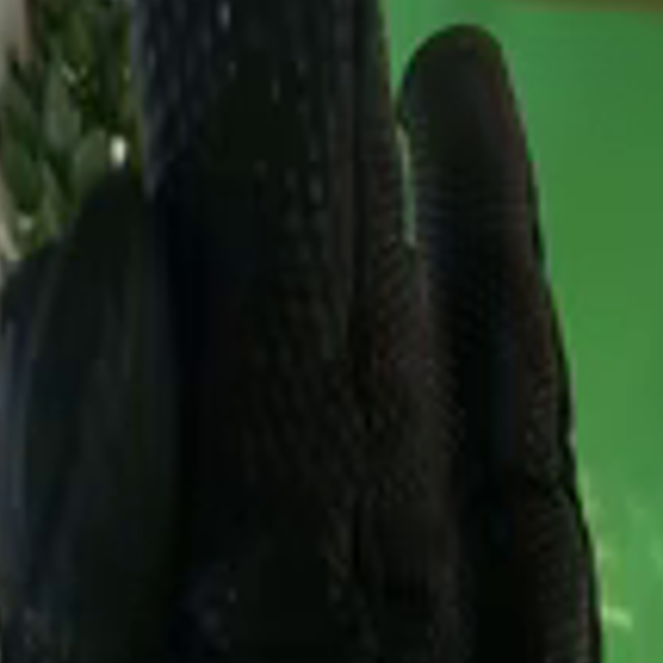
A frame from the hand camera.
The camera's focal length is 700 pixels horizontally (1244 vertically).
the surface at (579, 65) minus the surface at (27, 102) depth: -143.0 cm
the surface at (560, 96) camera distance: 94.9 cm
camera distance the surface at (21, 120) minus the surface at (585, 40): 141.2 cm
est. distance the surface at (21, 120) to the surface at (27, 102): 4.5 cm
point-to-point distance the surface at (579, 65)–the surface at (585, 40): 1.9 cm
